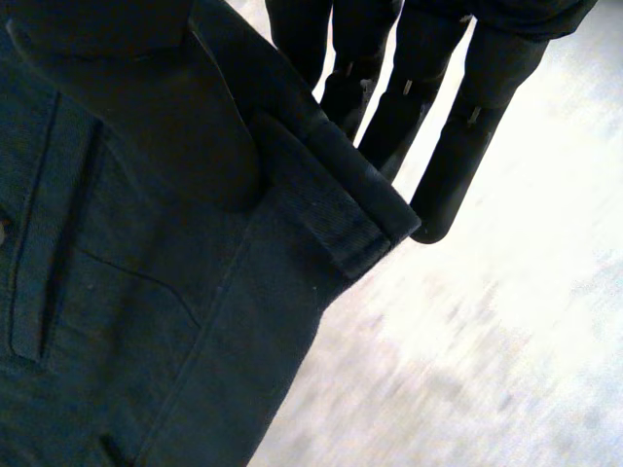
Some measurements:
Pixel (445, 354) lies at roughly 42 centimetres from the camera.
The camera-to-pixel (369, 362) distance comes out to 43 centimetres.
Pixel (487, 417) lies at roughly 40 centimetres from the camera.
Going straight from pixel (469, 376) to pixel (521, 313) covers 9 centimetres.
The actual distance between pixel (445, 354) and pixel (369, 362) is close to 8 centimetres.
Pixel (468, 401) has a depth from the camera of 41 centimetres.
